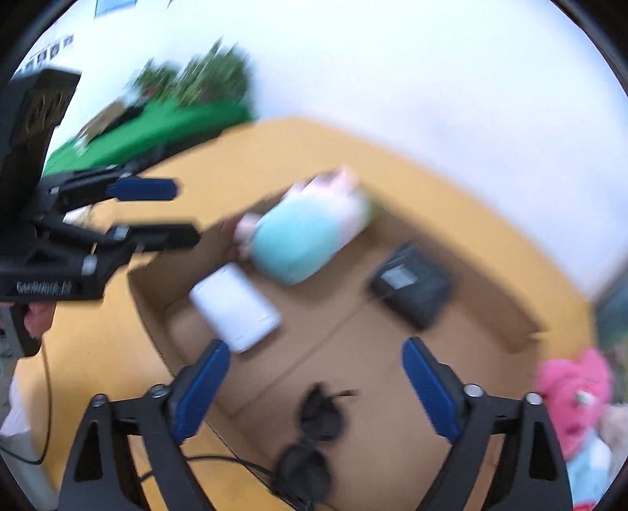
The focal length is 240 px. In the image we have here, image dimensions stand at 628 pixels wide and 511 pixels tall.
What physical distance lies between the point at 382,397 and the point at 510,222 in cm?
69.3

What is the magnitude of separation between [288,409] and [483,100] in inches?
31.91

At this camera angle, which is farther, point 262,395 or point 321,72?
point 321,72

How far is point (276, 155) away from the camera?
572 mm

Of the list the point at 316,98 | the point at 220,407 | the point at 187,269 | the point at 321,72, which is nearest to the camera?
the point at 220,407

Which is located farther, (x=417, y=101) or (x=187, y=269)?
(x=417, y=101)

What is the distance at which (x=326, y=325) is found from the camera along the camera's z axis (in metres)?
0.290

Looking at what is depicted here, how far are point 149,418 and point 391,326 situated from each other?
0.289m

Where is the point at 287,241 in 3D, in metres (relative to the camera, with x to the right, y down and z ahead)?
(-0.030, -0.035, 0.259)

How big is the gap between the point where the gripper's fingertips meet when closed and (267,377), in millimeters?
146

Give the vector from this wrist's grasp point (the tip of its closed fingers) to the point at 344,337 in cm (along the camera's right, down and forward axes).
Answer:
(3.5, 4.0, 15.4)

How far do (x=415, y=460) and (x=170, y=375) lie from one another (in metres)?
0.298

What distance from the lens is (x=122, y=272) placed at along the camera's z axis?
0.304 meters

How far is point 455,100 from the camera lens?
18.33 inches

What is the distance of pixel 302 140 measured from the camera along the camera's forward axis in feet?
2.162

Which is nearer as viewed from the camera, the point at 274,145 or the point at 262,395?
the point at 262,395

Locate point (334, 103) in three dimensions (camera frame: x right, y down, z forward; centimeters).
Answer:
(7.2, -62.4, 72.6)

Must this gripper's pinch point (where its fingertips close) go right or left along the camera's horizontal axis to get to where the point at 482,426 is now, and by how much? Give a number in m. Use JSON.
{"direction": "right", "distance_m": 0.052}

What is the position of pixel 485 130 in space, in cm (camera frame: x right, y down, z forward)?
(48.2, -40.4, 46.2)

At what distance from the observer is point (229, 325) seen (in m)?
0.250

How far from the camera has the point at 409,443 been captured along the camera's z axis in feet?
0.674

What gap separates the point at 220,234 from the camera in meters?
0.276

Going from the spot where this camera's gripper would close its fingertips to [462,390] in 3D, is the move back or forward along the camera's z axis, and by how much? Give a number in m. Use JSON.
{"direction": "back", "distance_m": 0.059}

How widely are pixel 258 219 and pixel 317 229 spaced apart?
7.1 cm

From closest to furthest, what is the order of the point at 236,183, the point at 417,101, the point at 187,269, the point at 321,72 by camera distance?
1. the point at 187,269
2. the point at 236,183
3. the point at 417,101
4. the point at 321,72

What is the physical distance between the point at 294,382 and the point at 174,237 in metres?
0.195

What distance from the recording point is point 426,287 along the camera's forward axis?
29.4 centimetres
